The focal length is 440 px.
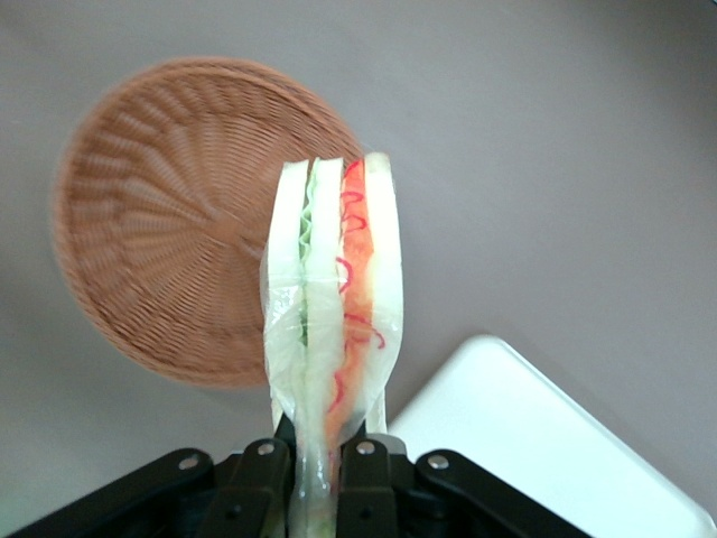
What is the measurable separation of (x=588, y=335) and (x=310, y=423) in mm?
424

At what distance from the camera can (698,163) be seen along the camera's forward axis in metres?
0.434

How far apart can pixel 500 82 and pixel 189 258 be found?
1.153ft

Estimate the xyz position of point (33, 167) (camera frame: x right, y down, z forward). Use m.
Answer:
(-0.328, -0.107, 0.431)

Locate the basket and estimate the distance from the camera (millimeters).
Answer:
(169,212), 428 millimeters

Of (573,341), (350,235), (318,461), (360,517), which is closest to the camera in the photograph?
(360,517)

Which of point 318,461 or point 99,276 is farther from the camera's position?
point 99,276

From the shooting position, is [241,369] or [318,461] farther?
[241,369]

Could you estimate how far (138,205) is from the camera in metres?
0.426

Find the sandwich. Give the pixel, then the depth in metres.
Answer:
[331,303], 0.138 metres

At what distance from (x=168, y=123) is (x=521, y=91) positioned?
1.117 feet

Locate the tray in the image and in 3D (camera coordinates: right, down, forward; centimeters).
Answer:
[538, 437], at (19.4, 17.9, 47.5)

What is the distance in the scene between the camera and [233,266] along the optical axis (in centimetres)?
43.6

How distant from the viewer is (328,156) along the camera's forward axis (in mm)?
396

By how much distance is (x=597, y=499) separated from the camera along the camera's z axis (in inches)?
19.13

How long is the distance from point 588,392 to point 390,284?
426mm

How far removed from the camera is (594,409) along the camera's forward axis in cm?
47.3

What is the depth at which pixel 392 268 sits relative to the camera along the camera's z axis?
0.468 feet

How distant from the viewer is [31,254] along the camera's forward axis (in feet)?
1.458

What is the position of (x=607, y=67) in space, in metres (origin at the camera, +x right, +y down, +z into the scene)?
(0.240, -0.201, 0.420)
